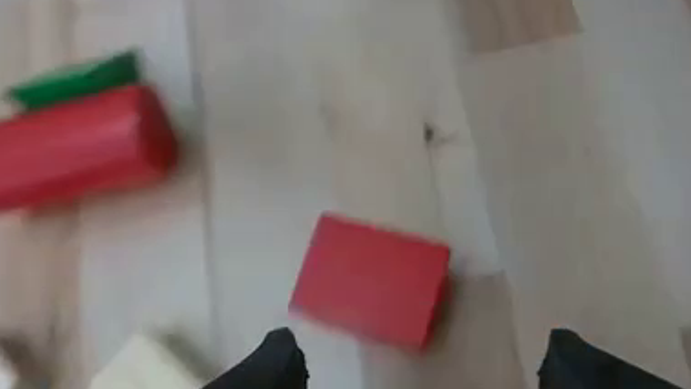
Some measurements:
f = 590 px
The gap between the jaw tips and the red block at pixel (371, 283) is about 5.2 centimetres.
